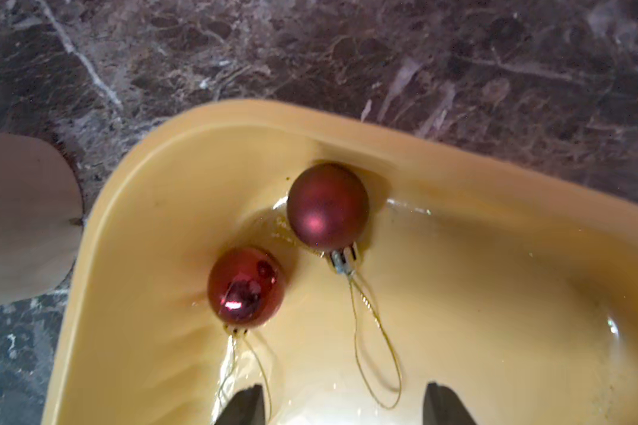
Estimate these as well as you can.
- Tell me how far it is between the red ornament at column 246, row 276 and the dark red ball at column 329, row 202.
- 1.6 inches.
